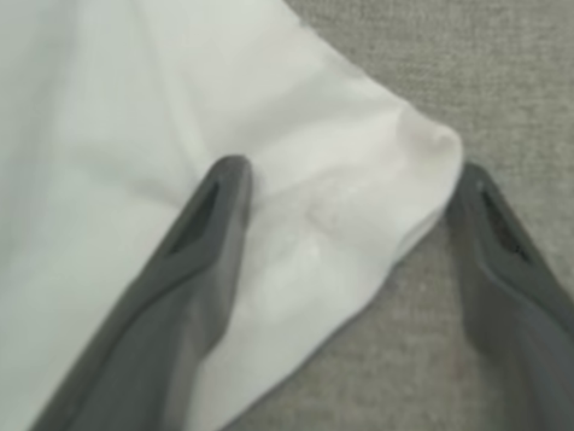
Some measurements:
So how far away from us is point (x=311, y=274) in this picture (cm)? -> I'd estimate 9 cm.
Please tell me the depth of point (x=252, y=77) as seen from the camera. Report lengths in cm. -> 10 cm or so.
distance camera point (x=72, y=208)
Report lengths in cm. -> Point (x=72, y=208) sits about 10 cm away.
